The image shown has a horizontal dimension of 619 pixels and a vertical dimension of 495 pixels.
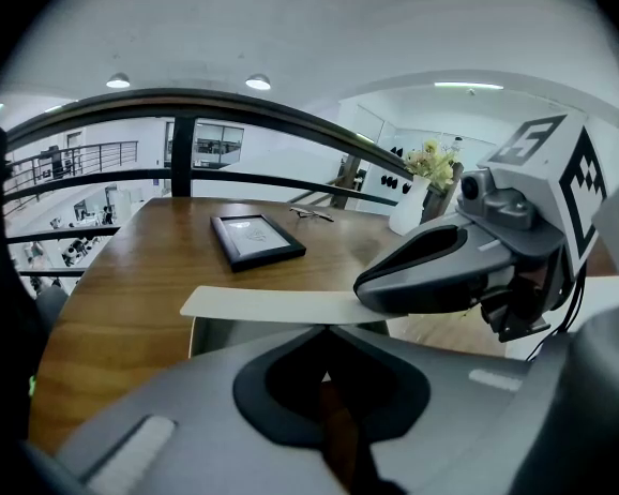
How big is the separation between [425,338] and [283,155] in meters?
2.232

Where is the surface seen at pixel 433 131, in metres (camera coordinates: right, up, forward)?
(2.588, 2.529, 2.449)

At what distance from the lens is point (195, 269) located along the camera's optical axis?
174 mm

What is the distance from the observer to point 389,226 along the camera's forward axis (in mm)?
556

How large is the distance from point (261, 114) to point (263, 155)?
5.557ft

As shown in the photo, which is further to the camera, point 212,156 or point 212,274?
point 212,156

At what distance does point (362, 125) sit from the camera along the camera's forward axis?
2.991 m

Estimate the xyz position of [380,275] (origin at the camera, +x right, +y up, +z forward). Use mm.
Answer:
(50, -20, 106)

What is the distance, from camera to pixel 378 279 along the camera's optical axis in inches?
4.10

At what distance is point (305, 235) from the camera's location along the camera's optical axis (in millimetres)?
322

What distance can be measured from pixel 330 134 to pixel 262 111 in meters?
0.233

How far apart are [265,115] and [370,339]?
0.552 meters

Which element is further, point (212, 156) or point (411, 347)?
point (212, 156)

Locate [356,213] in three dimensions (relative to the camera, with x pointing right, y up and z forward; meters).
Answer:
(0.175, 0.129, 0.587)

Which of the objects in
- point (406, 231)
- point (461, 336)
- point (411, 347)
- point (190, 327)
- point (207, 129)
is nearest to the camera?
point (411, 347)

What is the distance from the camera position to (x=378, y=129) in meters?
3.123

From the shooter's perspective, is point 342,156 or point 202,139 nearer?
point 342,156

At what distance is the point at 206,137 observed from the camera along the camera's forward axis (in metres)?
4.172

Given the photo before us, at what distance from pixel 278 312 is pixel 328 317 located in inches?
1.45

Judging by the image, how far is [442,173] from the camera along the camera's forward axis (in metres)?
0.385

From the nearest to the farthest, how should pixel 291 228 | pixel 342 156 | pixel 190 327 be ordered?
1. pixel 190 327
2. pixel 291 228
3. pixel 342 156

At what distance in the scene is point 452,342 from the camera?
0.142m

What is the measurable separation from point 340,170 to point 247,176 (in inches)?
84.70
